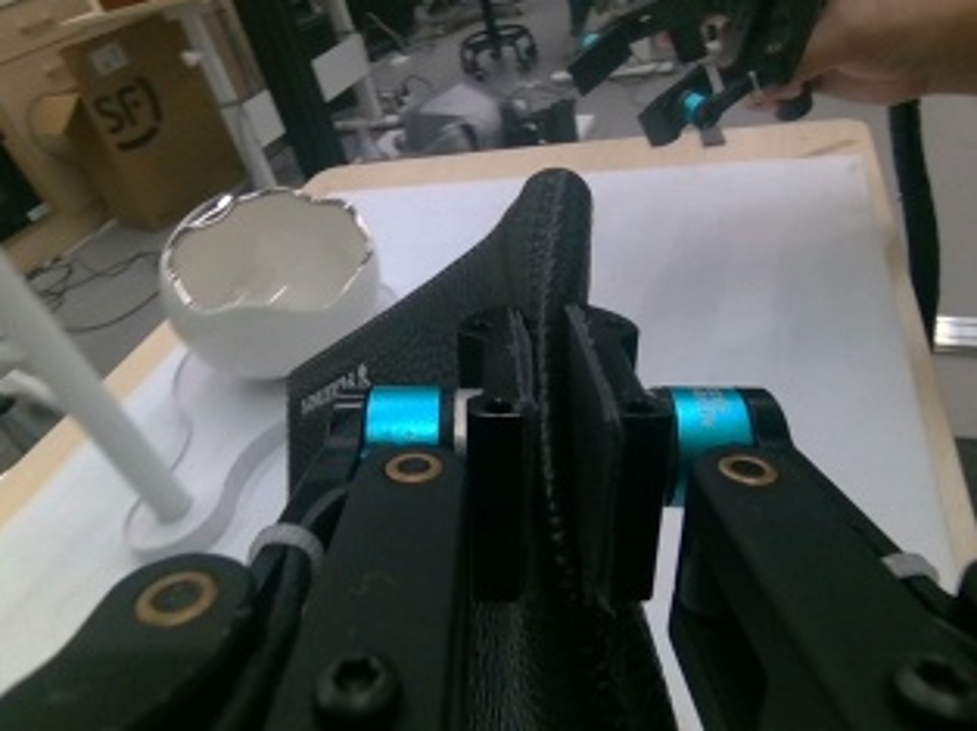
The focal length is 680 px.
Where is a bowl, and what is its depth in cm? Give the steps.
Position in the image: (269, 256)
Edges: (177, 333), (356, 214)
Size in the image = sqrt((356 - 177)**2 + (333 - 214)**2) = 215 px
Actual size ~ 13.6 cm
Distance = focal length * actual size / size in the image = 680 * 13.6 / 215 = 43.0 cm
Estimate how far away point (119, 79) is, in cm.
229.2
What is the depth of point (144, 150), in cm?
242.3
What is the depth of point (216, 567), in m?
0.061
